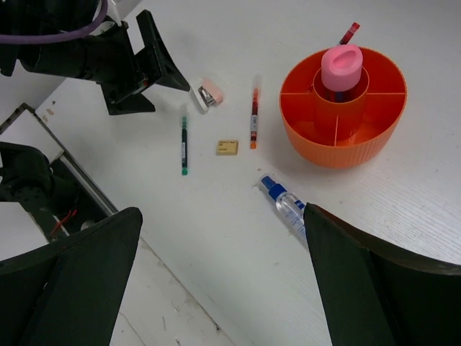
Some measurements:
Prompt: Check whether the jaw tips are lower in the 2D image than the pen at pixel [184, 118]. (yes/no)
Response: Yes.

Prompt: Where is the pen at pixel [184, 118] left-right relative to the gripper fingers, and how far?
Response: 0.079 meters left.

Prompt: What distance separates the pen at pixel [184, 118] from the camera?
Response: 0.520 meters.

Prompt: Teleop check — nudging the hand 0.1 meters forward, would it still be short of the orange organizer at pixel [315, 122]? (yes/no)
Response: Yes.

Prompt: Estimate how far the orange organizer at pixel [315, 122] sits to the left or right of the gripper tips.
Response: 0.122 meters right.

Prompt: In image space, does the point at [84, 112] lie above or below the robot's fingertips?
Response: Above.

